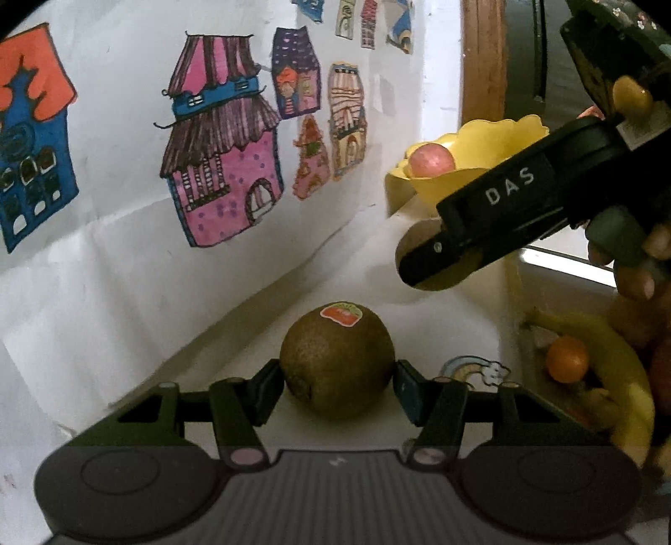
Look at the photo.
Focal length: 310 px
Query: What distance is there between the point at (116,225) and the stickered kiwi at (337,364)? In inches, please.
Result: 4.3 in.
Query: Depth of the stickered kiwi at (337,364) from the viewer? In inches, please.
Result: 5.0 in.
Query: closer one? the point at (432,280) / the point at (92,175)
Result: The point at (92,175).
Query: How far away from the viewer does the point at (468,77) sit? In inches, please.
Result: 15.7 in.
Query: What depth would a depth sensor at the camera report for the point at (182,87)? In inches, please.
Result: 4.1 in.
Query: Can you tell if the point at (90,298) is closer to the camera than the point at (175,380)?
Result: Yes.
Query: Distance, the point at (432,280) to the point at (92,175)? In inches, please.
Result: 6.9 in.
